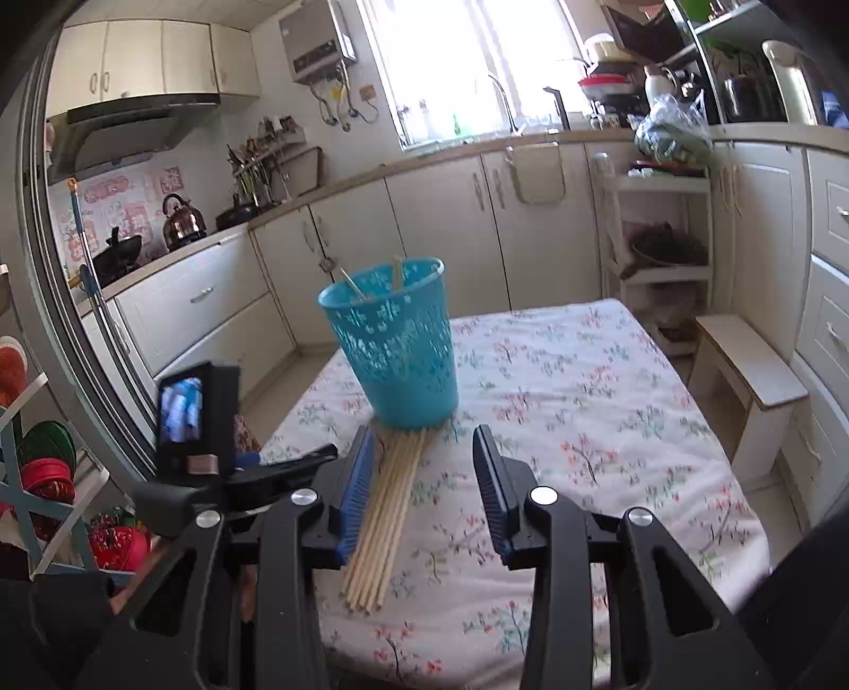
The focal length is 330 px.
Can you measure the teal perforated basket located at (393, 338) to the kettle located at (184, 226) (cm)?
approximately 159.3 cm
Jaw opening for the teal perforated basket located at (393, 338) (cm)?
approximately 10.8 cm
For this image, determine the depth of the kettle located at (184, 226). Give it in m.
approximately 1.192 m
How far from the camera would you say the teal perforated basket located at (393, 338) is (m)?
approximately 0.290 m
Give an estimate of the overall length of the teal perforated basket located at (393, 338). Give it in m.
approximately 0.194 m
